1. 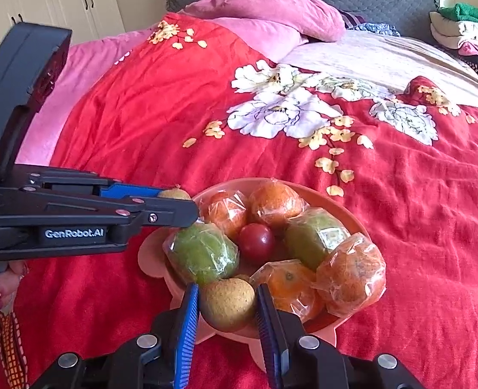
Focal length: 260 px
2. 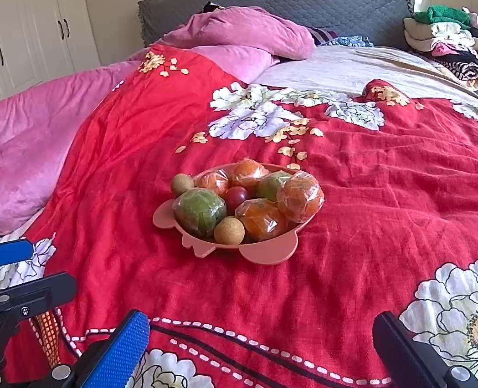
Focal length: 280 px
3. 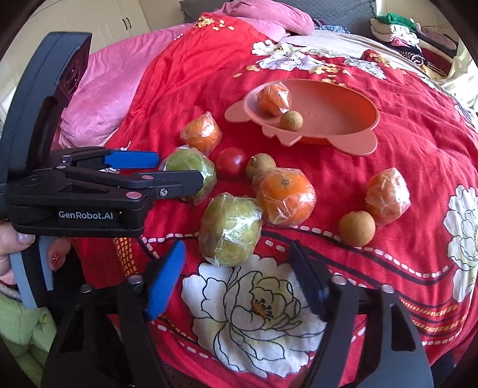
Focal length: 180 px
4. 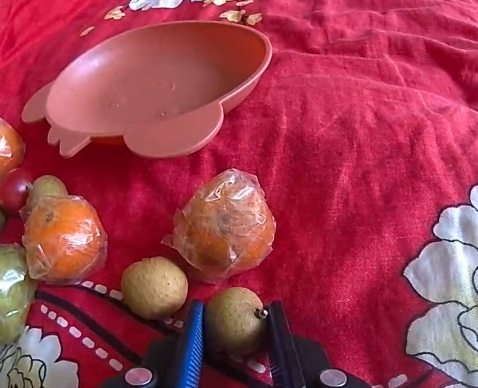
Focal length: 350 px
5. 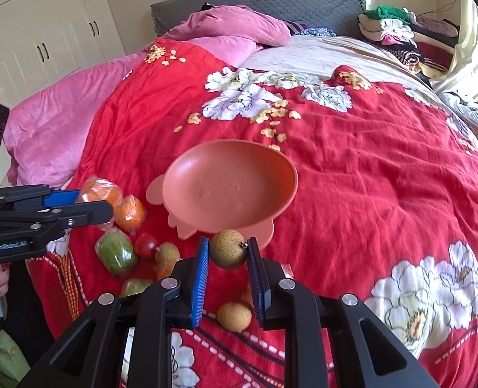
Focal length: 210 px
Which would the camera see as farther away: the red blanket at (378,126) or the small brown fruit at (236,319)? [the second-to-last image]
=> The red blanket lies farther out.
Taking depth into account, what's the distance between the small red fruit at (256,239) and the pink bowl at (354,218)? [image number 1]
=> Somewhere around 0.074 metres.
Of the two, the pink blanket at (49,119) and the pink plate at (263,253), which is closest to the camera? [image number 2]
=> The pink plate is the nearer one.
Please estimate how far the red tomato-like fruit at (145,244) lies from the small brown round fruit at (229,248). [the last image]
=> About 0.129 metres, straight-line.
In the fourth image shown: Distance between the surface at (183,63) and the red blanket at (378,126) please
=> Close to 0.146 metres.
